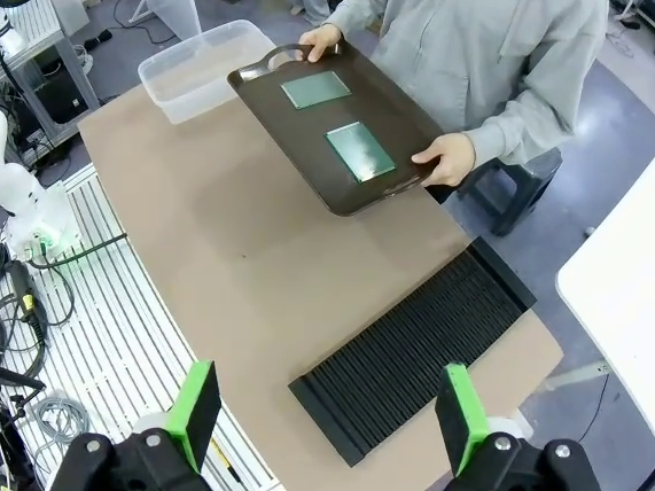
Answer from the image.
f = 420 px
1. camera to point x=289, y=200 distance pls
The depth is 866 mm.
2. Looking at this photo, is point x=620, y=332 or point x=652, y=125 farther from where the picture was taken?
Point x=652, y=125 is the more distant one.
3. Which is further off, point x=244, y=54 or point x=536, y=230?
I'd go with point x=536, y=230.
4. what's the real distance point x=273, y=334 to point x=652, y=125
Around 3064 mm.
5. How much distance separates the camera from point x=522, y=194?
Around 1590 mm.
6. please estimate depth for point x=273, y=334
748 mm or so.
